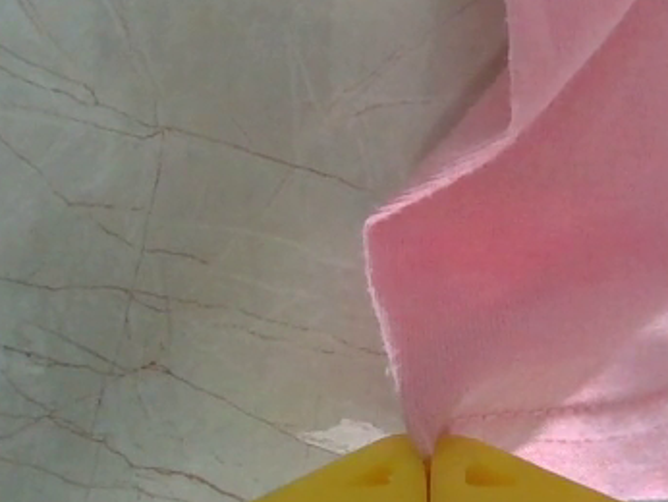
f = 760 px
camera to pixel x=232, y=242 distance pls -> 10.8 cm
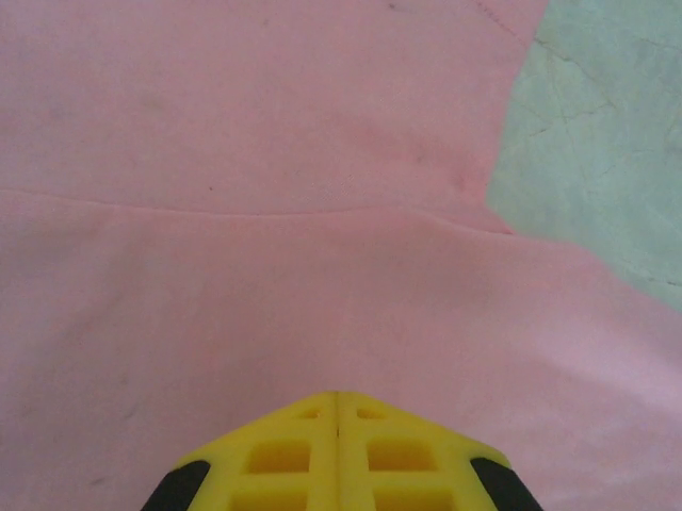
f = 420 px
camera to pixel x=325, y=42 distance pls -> 11.6 cm
